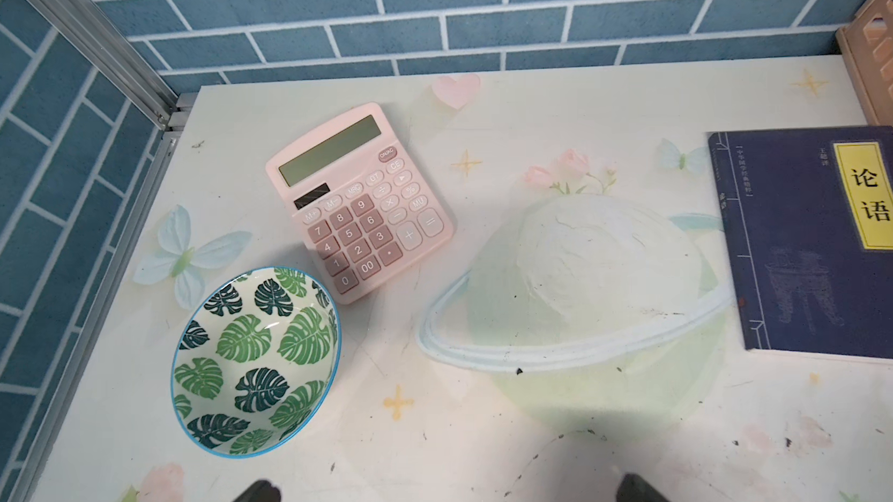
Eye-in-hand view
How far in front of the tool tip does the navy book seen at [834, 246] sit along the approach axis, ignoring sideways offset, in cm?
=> The navy book seen at [834, 246]: 19.3 cm.
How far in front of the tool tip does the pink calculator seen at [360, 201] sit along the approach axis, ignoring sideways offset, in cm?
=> Close to 25.1 cm.
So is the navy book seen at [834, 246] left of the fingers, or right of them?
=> Right, no doubt.
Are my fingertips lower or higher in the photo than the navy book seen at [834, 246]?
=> In the photo, the fingertips appear lower than the navy book seen at [834, 246].
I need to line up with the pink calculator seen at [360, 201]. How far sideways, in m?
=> Best guess: 0.076 m left.
